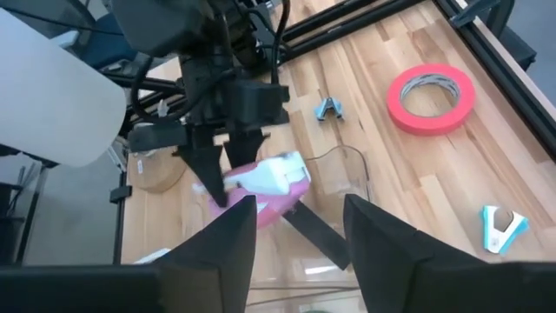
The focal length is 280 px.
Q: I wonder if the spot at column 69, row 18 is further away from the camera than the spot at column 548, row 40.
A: yes
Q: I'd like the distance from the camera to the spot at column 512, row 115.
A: 40 cm
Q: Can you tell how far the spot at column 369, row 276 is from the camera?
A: 8 cm
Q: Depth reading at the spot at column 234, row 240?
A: 7 cm
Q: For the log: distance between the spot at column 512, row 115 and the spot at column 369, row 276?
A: 45 cm
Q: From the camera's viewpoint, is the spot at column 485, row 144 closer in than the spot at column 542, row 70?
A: yes
